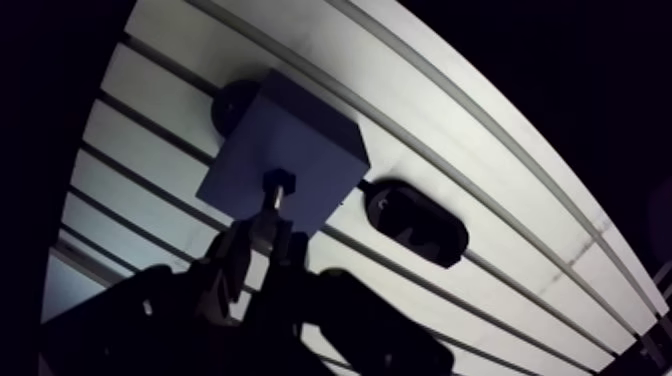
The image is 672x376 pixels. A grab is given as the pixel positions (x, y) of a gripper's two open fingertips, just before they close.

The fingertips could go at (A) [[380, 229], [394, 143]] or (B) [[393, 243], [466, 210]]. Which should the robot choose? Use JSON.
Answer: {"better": "B", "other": "slips"}

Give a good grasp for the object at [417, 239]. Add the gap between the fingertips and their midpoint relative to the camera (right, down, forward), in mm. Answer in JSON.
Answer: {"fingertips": [[386, 244], [457, 198]], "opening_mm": 70, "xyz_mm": [73, 20, 307]}

